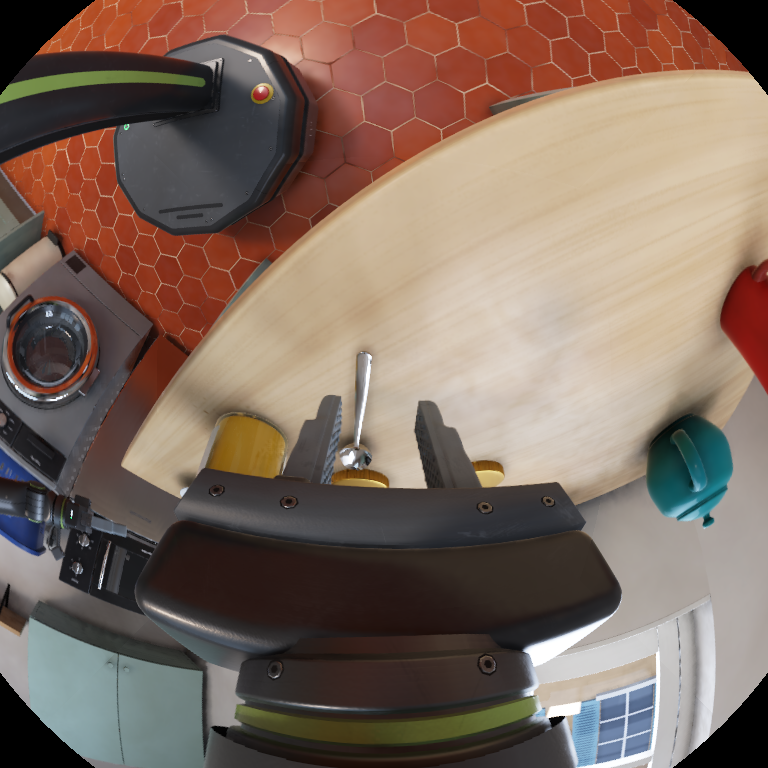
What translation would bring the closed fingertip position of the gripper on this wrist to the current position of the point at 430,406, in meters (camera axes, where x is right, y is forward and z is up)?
(0.027, -0.011, 0.005)

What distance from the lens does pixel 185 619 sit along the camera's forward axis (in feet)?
0.103

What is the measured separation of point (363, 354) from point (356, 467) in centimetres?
13.7

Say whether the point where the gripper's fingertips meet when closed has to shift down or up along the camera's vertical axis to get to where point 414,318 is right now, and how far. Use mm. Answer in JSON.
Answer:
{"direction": "up", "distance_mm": 52}

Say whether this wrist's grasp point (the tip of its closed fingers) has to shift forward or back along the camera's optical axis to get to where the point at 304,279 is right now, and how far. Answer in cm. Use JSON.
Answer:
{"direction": "back", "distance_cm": 2.8}

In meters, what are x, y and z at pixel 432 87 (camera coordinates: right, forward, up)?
(0.127, 0.466, 0.779)

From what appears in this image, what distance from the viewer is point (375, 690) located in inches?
0.88

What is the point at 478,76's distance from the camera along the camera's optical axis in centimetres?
42.4

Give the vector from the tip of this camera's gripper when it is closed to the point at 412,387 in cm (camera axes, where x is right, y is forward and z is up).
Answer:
(2.2, 3.1, 1.4)

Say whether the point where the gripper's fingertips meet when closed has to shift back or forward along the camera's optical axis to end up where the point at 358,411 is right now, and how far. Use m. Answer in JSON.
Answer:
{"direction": "forward", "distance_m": 0.037}

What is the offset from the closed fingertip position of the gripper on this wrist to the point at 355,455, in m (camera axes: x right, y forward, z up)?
(-0.023, 0.095, -0.049)

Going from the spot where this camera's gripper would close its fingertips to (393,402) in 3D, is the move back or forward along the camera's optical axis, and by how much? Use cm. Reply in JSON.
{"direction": "forward", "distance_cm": 4.2}

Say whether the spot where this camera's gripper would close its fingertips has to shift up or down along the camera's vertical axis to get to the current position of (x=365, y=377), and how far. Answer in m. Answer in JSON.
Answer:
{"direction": "up", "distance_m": 0.021}

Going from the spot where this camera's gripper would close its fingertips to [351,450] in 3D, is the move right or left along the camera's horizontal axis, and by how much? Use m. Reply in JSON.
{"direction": "left", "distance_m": 0.026}

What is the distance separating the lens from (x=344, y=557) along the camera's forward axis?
52 mm

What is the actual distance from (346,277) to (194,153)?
649 mm

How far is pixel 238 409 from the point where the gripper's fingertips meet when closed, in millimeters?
127

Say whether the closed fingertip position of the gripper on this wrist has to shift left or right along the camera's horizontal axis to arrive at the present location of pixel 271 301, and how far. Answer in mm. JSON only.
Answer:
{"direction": "left", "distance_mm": 58}

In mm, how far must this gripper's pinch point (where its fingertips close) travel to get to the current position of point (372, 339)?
42
